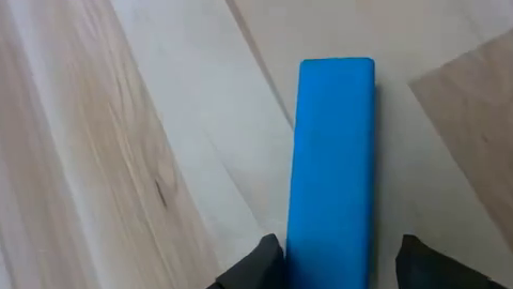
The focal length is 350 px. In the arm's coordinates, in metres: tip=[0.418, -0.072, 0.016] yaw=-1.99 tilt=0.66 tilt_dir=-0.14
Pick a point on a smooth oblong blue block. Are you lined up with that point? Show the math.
Smooth oblong blue block: at (331, 175)
Where the gripper would land if lowered straight down: (338, 255)
Error right in the picture: about 0.001 m
Error up in the picture: about 0.022 m
Picture right, in the arm's axes = (cos(yaw), sin(yaw)) = (cos(-1.99), sin(-1.99)) = (-0.407, -0.913)
Picture up, in the arm's axes = (-sin(yaw), cos(yaw)) = (0.913, -0.407)
Move = error right * picture right + error up * picture up = 0.001 * (-0.407, -0.913) + 0.022 * (0.913, -0.407) = (0.020, -0.010) m
Target = tip + move = (0.418, -0.072) + (0.020, -0.010) = (0.438, -0.082) m
Distance to move = sqrt(0.020^2 + (-0.010)^2) = 0.022 m
Lined up (within 0.02 m)? 0.022 >= 0.02, so no
